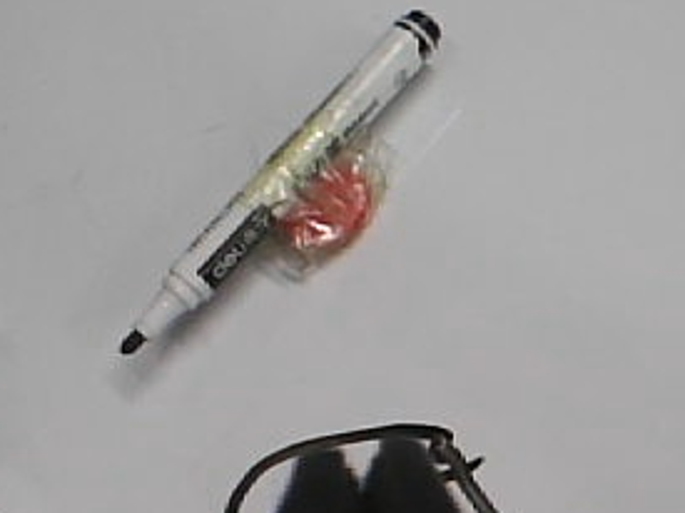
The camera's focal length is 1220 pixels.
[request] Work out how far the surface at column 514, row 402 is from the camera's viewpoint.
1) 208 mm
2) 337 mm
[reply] 2
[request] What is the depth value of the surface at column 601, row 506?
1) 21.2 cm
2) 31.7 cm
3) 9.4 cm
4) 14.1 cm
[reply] 2
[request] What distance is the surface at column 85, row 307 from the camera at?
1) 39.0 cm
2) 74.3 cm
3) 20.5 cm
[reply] 1
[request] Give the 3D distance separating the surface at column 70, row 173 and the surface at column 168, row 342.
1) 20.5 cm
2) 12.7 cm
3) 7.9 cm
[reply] 3
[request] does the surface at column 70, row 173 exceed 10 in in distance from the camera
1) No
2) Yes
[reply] 2
